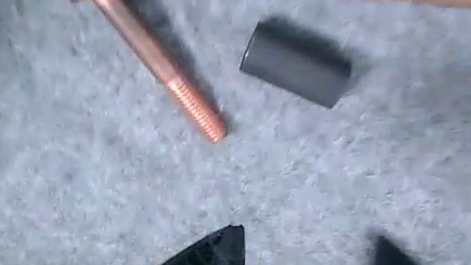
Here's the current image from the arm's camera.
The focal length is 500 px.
[INFO] length of the sleeve: 35mm
[INFO] the bolt depth estimate: 166mm
[INFO] the sleeve camera range: 164mm
